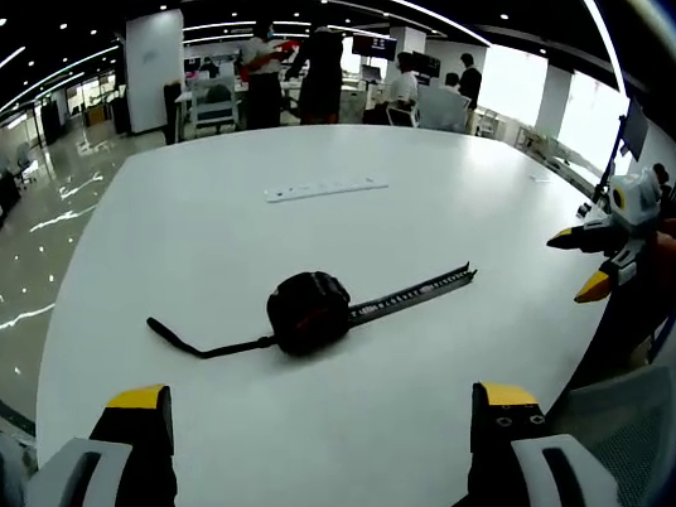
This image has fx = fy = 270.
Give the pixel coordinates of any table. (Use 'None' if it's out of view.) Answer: x=285, y=228
